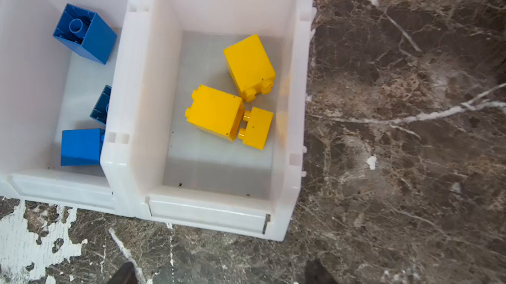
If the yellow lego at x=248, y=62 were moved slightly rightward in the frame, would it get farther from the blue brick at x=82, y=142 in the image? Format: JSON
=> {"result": "yes"}
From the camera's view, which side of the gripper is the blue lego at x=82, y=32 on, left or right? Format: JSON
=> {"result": "left"}
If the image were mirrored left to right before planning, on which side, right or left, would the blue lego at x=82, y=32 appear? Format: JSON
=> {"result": "right"}
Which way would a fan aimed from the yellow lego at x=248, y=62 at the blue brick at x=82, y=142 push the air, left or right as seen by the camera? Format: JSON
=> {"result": "left"}
